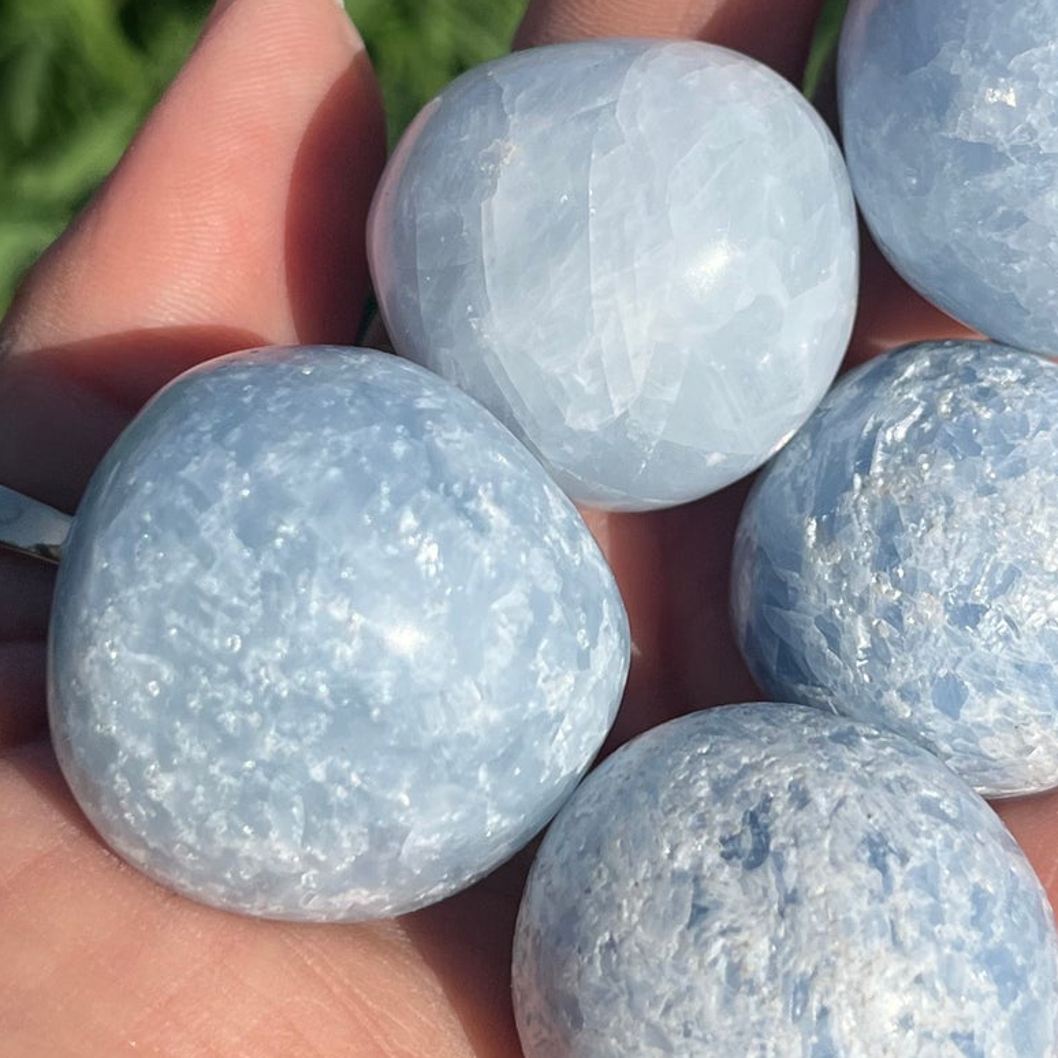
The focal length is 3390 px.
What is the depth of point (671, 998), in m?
0.190
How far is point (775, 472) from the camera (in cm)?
21.4
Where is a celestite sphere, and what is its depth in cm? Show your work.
Location: (326, 640)
Opposite edges: (178, 376), (468, 882)
Span in pixels = sqrt((468 - 178)^2 + (882 - 376)^2) = 583 px
Real span: about 3.3 cm
Distance from the camera = focal length * real span / span in pixels = 3390 * 3.3 / 583 = 19.2 cm
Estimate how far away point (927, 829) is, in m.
0.194
